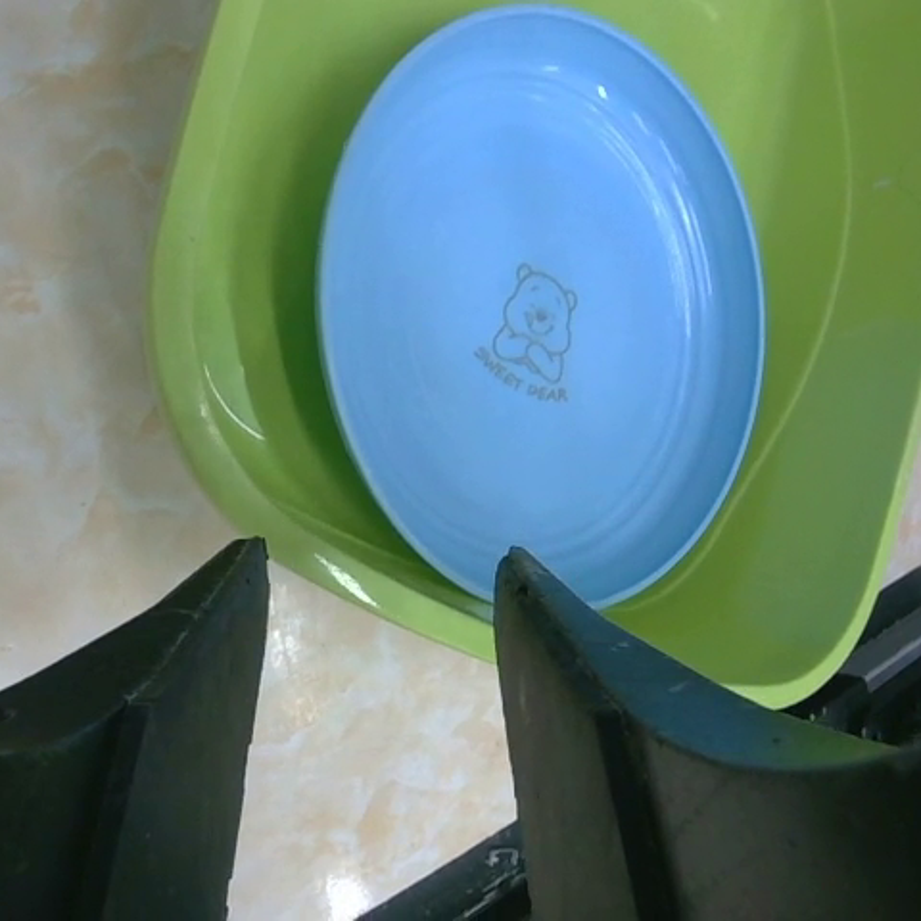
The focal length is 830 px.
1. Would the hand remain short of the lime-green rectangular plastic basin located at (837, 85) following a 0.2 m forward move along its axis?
Yes
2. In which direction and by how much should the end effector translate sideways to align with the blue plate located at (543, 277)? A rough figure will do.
0.06 m right
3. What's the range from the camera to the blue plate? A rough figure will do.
About 0.29 m
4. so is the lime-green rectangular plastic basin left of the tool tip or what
No
